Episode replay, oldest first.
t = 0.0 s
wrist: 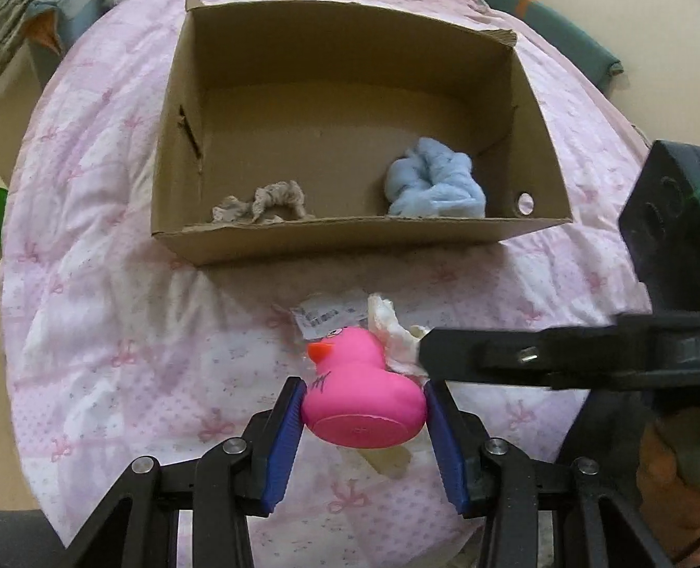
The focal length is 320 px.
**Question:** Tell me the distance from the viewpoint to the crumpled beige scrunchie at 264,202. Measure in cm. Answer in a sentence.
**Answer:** The camera's distance to the crumpled beige scrunchie at 264,202 comes out to 23.5 centimetres.

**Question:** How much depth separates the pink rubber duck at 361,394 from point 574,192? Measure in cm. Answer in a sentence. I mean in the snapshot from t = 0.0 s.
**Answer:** How much farther point 574,192 is than the pink rubber duck at 361,394 from the camera: 26.4 centimetres.

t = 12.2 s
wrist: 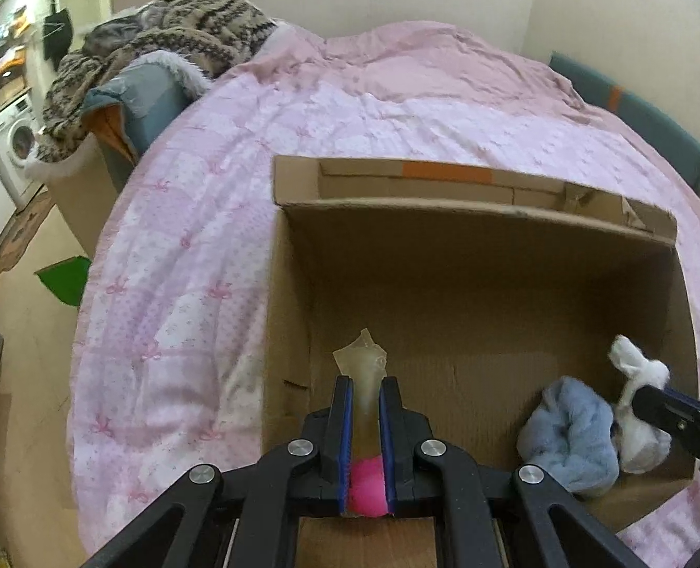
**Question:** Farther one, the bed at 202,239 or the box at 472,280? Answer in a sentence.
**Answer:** In this photo, of the bed at 202,239 and the box at 472,280, the more distant one is the bed.

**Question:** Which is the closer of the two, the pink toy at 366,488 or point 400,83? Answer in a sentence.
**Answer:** Comparing how far the pink toy at 366,488 and point 400,83 are from the camera, the nearer is the pink toy at 366,488.

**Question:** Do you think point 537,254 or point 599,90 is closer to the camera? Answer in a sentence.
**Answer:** From the camera's viewpoint, the closer of point 537,254 and point 599,90 is point 537,254.

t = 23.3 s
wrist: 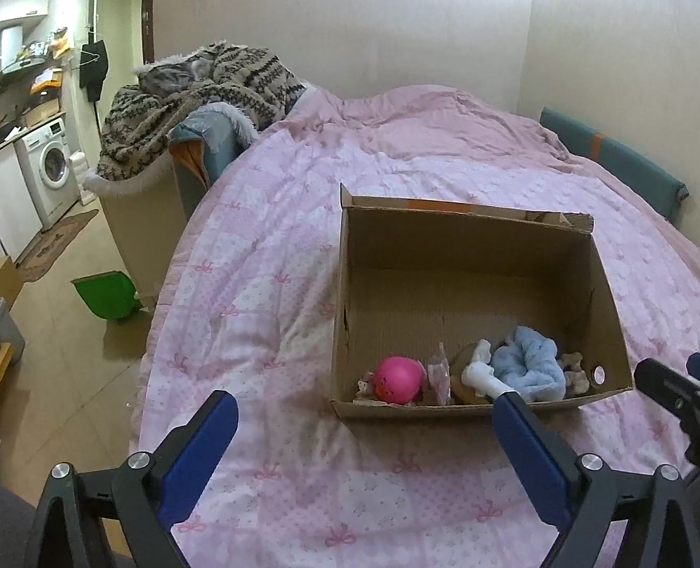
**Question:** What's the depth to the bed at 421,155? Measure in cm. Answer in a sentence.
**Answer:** The bed at 421,155 lies at roughly 95.4 centimetres from the camera.

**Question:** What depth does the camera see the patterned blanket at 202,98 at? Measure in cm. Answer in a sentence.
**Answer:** The camera sees the patterned blanket at 202,98 at a depth of 55.3 centimetres.

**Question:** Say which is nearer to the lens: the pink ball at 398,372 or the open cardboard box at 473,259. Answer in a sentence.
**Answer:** When the pink ball at 398,372 and the open cardboard box at 473,259 are compared by distance to the camera, the closer is the pink ball.

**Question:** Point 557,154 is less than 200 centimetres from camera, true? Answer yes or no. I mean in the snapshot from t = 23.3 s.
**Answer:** Yes.

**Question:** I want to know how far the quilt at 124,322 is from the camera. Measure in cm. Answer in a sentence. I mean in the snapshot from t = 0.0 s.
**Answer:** The camera is separated from the quilt at 124,322 by 18.6 centimetres.

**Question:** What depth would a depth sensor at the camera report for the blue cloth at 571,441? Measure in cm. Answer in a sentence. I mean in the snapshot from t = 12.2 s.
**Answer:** Relative to the camera, the blue cloth at 571,441 sits at a depth of 16.3 centimetres.

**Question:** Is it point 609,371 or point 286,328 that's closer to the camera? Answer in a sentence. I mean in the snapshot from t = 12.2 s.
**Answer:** Point 609,371 and point 286,328 differ in depth, and the closer of them is point 286,328.

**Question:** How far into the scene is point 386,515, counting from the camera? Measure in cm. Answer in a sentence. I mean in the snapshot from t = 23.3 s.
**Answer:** Seen from the camera, point 386,515 lies at a depth of 21.1 centimetres.

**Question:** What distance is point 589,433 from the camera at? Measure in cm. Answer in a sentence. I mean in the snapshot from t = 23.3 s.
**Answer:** Point 589,433 has a depth from the camera of 24.3 centimetres.

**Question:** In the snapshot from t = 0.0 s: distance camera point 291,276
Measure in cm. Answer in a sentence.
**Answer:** The range from the camera to point 291,276 is 23.1 centimetres.

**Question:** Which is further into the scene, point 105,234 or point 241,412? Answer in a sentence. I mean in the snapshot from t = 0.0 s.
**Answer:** Of point 105,234 and point 241,412, the camera is farther from point 105,234.

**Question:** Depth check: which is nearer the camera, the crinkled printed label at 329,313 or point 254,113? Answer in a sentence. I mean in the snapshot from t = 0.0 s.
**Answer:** In the comparison between the crinkled printed label at 329,313 and point 254,113, the closer to the camera is the crinkled printed label at 329,313.

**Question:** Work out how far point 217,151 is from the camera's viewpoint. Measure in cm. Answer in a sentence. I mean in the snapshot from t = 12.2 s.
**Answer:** The depth of point 217,151 is 38.8 centimetres.

